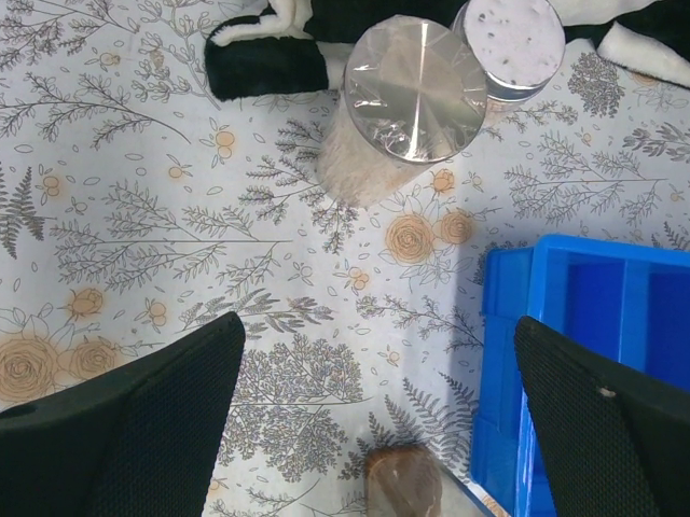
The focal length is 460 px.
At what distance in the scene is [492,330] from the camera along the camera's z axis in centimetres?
35.3

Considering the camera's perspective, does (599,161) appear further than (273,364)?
Yes

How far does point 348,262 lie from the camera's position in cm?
35.6

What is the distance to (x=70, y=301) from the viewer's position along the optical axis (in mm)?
326

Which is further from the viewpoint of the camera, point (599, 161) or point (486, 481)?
point (599, 161)

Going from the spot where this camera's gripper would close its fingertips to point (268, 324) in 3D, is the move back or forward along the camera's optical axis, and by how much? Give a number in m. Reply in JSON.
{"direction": "forward", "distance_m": 0.196}

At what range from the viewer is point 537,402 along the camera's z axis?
122 mm

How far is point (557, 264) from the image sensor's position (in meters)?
0.379

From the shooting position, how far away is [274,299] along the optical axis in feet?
1.136

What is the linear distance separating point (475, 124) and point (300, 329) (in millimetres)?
201

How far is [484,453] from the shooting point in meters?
0.337

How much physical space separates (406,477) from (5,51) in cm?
39.3

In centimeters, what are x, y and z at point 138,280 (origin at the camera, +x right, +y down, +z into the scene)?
(-14.2, 1.5, 33.3)

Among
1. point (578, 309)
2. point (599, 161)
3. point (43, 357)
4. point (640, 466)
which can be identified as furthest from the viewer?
point (599, 161)

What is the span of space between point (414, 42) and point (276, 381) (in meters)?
0.245

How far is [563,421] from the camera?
0.346ft

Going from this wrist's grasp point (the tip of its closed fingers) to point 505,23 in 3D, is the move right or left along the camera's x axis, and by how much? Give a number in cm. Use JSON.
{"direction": "right", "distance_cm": 6.8}

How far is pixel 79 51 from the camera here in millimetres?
335

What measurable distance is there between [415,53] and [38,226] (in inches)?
10.71

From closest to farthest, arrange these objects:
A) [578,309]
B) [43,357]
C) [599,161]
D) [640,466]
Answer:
[640,466], [43,357], [578,309], [599,161]

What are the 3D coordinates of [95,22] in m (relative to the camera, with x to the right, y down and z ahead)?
(-0.172, -0.164, 0.337)

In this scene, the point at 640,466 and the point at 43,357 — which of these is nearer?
the point at 640,466

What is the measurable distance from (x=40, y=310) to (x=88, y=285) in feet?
0.108

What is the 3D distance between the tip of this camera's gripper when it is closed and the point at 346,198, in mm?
207

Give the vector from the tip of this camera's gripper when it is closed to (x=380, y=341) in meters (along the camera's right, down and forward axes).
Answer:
(0.016, 0.044, 0.208)

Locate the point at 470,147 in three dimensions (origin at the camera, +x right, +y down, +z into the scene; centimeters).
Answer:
(10.4, -9.2, 37.7)

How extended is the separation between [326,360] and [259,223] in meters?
0.113
